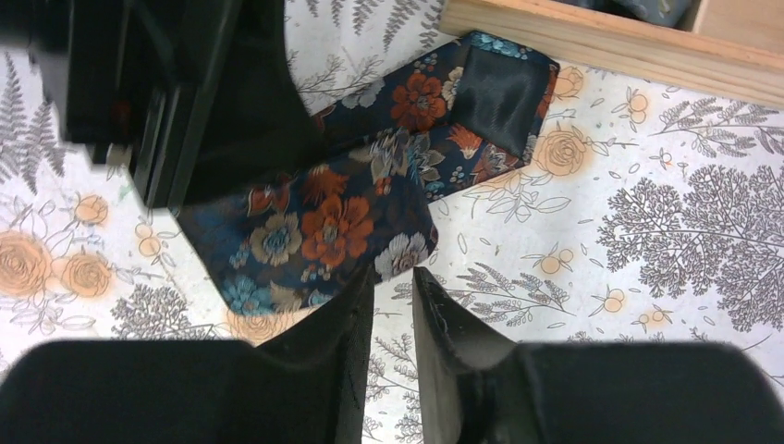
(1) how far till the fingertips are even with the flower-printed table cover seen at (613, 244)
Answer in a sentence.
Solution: The flower-printed table cover lies ahead of the gripper tips, along the gripper axis, by 0.06 m.
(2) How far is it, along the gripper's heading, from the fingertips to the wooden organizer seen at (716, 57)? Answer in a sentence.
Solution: The axial distance from the jaws to the wooden organizer is 0.09 m.
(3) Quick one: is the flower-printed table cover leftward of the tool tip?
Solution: No.
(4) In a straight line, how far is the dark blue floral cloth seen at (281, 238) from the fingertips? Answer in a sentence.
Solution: The separation between the fingertips and the dark blue floral cloth measures 0.05 m.
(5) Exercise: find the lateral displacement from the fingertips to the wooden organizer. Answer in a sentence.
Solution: The left/right gap between the gripper fingers and the wooden organizer measures 0.15 m right.
